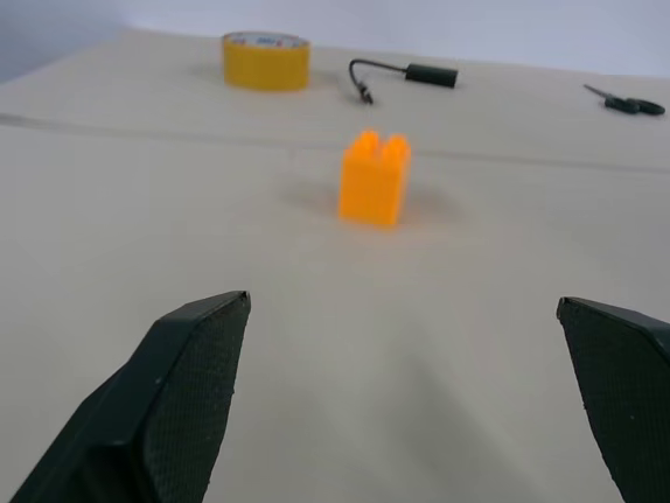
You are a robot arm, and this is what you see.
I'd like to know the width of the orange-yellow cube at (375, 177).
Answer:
33 millimeters
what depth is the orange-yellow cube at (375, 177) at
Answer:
232 millimeters
